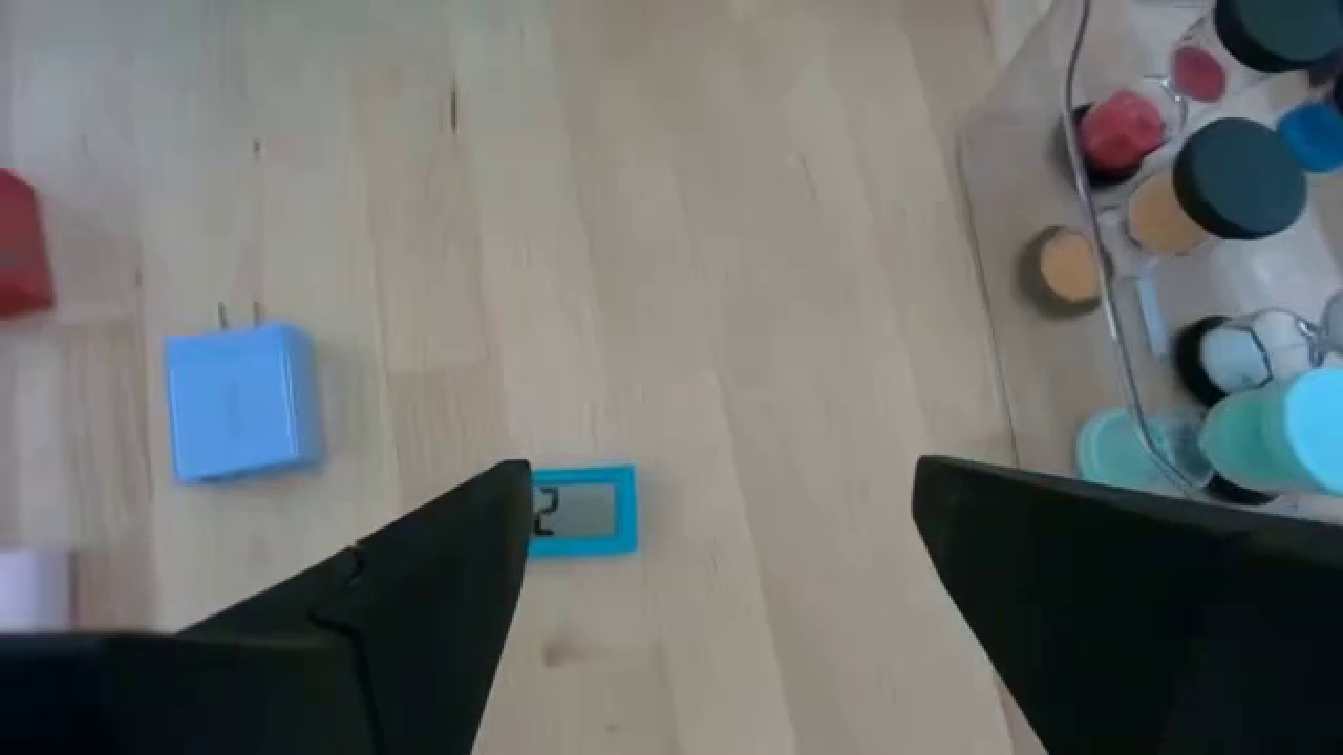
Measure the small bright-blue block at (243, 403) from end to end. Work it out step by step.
True size: about 5.6 cm
Edges: (236, 329), (250, 473)
Apparent size = sqrt((250 - 236)^2 + (473 - 329)^2) = 145 px
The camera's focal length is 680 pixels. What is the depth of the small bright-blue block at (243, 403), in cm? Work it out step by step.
Depth = focal length * true size / apparent size = 680 * 5.6 / 145 = 26.3 cm
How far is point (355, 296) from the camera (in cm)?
29.6
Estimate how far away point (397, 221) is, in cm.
30.5
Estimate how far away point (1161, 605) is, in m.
0.06
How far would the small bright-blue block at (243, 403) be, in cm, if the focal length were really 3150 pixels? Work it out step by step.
Depth = focal length * true size / apparent size = 3150 * 5.6 / 145 = 121.7 cm
